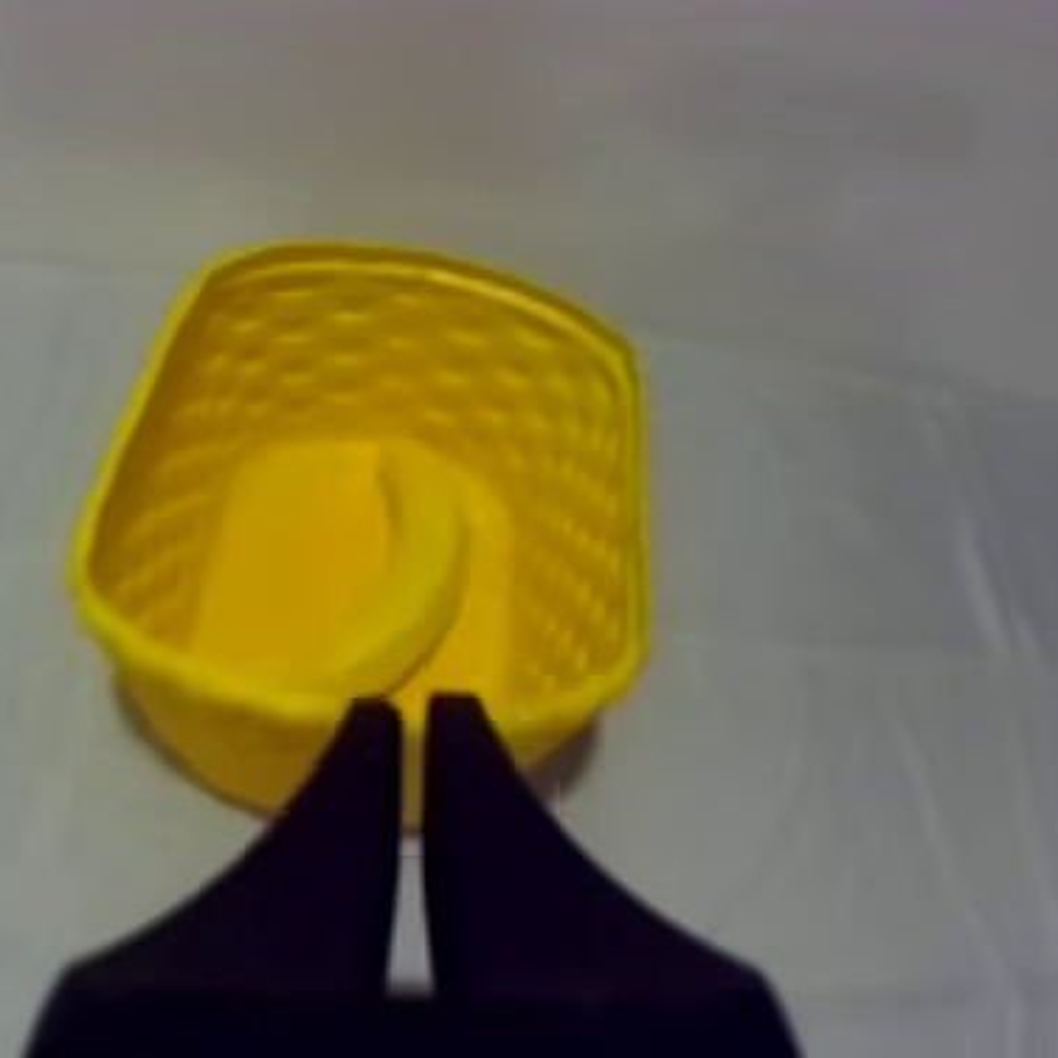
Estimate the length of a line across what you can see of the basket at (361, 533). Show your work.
True size ≈ 17.7 cm
Edge pixels: (84, 510), (645, 552)
Size in the image = √((645 - 84)² + (552 - 510)²) = 563 px
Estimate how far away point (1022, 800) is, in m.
0.43
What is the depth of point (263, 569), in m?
0.44
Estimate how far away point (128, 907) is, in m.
0.35
